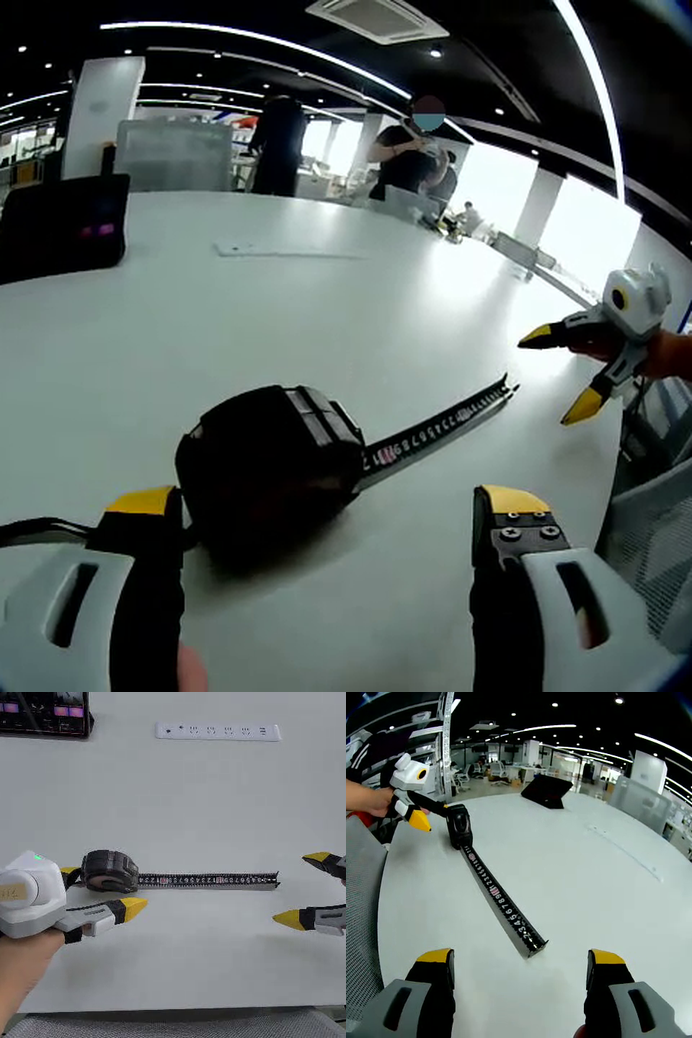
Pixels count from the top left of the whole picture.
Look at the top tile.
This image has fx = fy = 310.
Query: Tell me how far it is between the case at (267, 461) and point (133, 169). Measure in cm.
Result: 110.9 cm
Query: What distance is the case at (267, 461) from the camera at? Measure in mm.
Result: 98 mm
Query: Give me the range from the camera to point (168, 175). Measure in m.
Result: 0.809 m
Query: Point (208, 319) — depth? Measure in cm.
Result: 29.4 cm
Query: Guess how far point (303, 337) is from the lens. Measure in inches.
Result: 12.4 in
